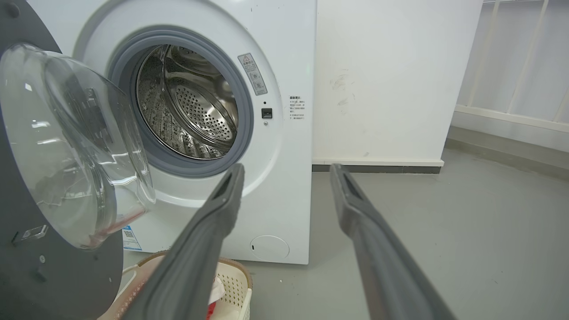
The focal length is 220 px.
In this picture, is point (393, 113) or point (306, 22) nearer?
point (306, 22)

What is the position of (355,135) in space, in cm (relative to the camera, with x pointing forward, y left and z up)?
(105.7, -35.3, 11.5)

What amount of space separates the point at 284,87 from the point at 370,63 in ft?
2.169

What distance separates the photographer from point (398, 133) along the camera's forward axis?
40.38 inches

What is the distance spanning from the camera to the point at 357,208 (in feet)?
0.276

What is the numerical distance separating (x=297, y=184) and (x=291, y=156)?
73 mm

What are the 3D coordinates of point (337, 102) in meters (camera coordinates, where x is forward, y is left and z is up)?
(0.998, -0.251, 0.257)

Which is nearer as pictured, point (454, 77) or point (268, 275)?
point (268, 275)

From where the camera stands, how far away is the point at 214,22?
0.397m

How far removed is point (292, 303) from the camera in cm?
58.1

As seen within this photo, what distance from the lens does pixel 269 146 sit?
0.498 m

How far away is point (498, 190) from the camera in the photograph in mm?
950

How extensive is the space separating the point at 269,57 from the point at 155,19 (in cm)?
22.8

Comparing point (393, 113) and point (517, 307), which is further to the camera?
point (393, 113)

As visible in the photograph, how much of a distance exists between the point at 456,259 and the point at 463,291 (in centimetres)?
10.9

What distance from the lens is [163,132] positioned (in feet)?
2.187

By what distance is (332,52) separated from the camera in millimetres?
906

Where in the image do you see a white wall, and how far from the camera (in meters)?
(391,75), 0.918 meters
